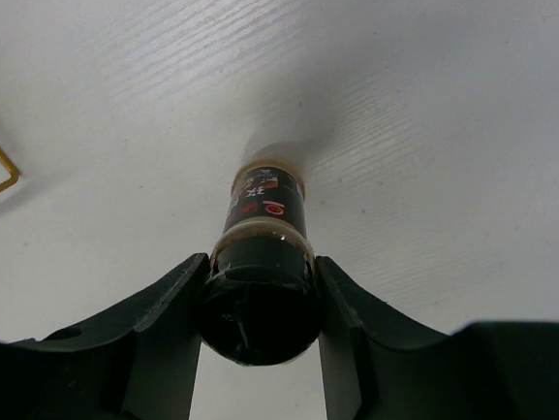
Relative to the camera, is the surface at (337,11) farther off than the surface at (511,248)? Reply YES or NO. NO
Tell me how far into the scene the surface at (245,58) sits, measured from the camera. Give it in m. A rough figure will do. 0.19
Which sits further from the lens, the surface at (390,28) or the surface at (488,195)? surface at (488,195)
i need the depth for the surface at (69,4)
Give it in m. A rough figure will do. 0.19
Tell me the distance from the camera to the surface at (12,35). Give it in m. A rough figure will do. 0.20
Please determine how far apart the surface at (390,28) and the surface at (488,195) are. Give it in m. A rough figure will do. 0.11
